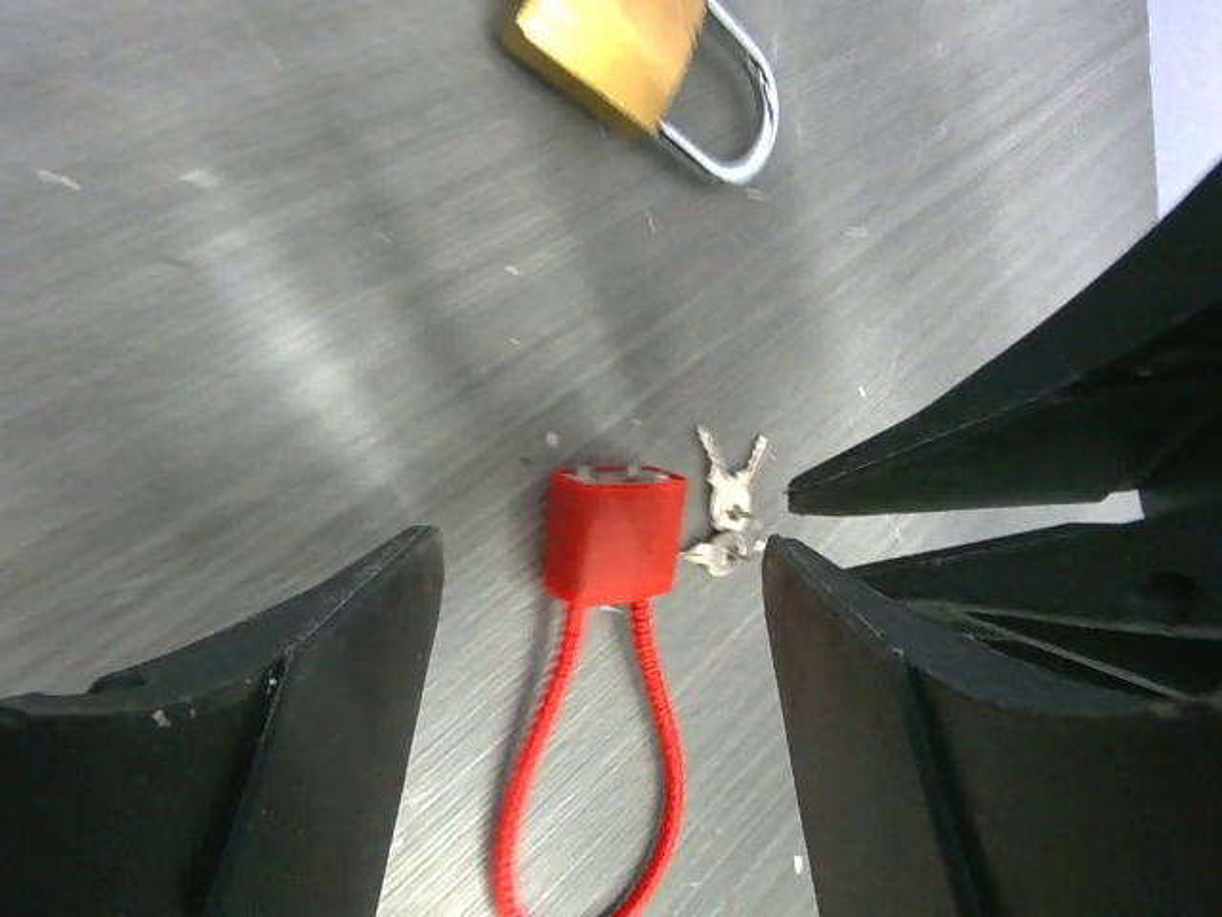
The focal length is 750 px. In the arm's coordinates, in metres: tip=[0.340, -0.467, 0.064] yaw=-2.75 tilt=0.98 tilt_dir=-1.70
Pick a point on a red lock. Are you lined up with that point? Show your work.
Red lock: pixel (613, 516)
Where the gripper would land, going straight down: (505, 521)
Gap right in the image ~ 0.018 m
Gap up in the image ~ 0.002 m
Image right, in the arm's axes = (cos(yaw), sin(yaw)) = (cos(-2.75), sin(-2.75)) = (-0.924, -0.382)
Image up, in the arm's axes = (-sin(yaw), cos(yaw)) = (0.382, -0.924)
Move = gap right * image right + gap up * image up = 0.018 * (-0.924, -0.382) + 0.002 * (0.382, -0.924) = (-0.016, -0.009) m
Goal = tip + move = (0.340, -0.467) + (-0.016, -0.009) = (0.324, -0.476) m
Distance to move = sqrt((-0.016)**2 + (-0.009)**2) = 0.018 m
Lined up (within 0.02 m)? 0.018 < 0.02, so yes
